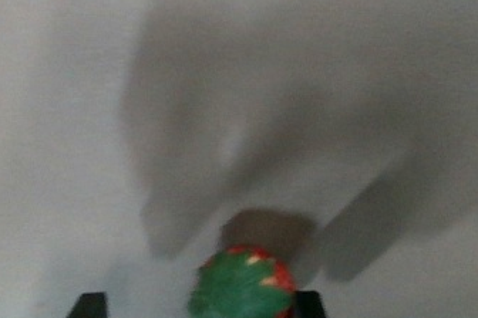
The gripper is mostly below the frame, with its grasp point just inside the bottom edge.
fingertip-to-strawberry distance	0.02 metres
